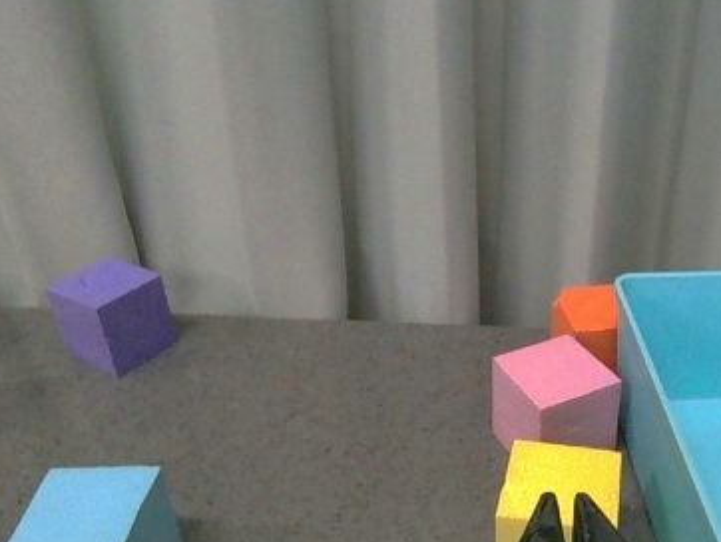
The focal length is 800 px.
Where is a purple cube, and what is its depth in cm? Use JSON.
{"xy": [112, 315], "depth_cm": 58.4}
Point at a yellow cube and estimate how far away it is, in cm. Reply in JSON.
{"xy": [542, 467], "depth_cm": 42.1}
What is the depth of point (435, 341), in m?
0.643
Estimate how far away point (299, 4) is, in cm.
54.9
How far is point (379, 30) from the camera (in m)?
0.567
